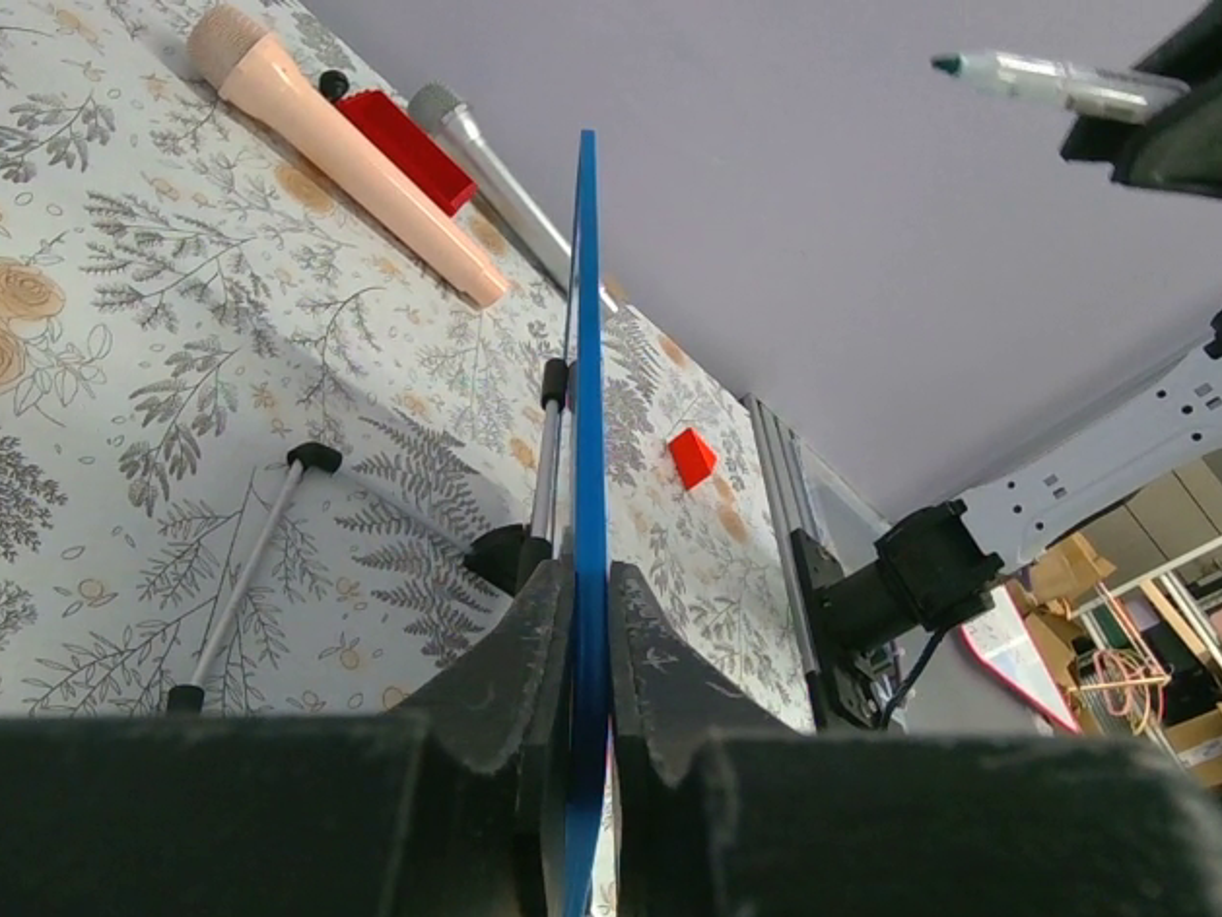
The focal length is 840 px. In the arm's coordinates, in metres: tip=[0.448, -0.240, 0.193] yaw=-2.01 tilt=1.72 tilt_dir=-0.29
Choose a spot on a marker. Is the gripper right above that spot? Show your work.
Marker: at (1096, 92)
Spot straight below the gripper: (159, 915)
Error right in the picture ≈ 0.042 m
Error up in the picture ≈ 0.092 m
Picture right, in the arm's axes = (cos(yaw), sin(yaw)) = (cos(-2.01), sin(-2.01)) = (-0.425, -0.905)
Picture up, in the arm's axes = (-sin(yaw), cos(yaw)) = (0.905, -0.425)
Move = error right · picture right + error up · picture up = 0.042 · (-0.425, -0.905) + 0.092 · (0.905, -0.425) = (0.065, -0.077) m
New position = tip + move = (0.448, -0.240) + (0.065, -0.077) = (0.513, -0.317) m
Length of the move = √(0.065² + (-0.077)²) = 0.101 m
Lined up (within 0.02 m)? 0.101 ≥ 0.02, so no
